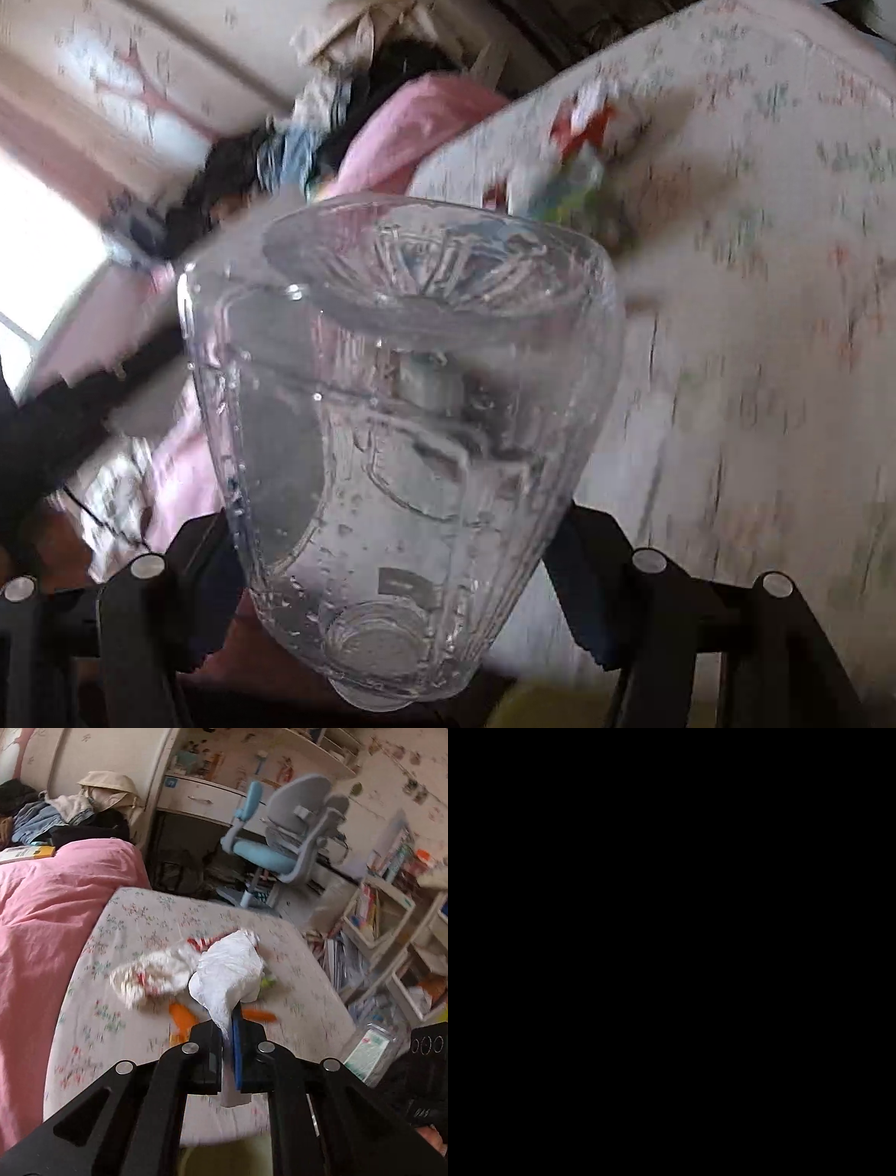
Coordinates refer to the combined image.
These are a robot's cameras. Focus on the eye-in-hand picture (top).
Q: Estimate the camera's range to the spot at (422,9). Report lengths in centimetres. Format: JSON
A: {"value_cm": 83.5}
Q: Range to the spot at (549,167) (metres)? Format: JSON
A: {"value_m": 0.244}
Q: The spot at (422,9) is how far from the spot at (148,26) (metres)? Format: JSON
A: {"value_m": 0.929}
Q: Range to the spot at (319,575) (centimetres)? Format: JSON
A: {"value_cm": 8.2}
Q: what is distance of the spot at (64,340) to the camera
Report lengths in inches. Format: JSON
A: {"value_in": 46.9}
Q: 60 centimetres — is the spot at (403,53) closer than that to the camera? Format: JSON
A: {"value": false}
